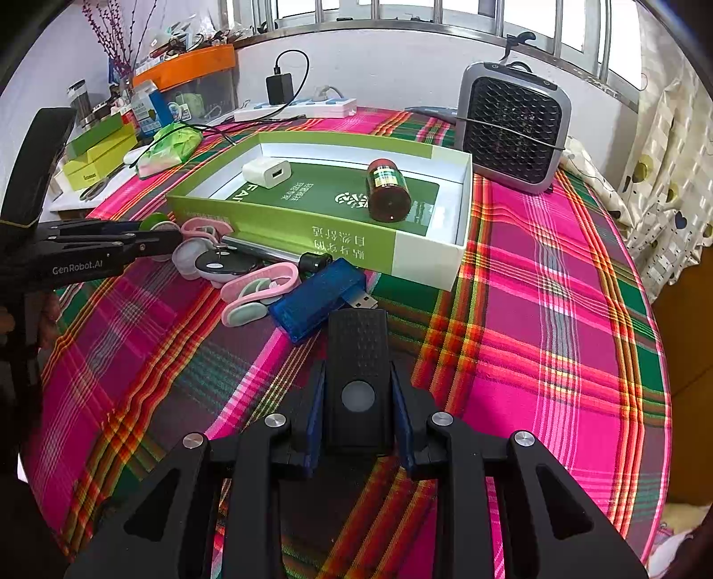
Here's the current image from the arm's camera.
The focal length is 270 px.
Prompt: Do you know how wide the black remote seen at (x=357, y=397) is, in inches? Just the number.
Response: 1.0

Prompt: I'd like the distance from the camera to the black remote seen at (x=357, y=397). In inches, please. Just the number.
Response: 4.0

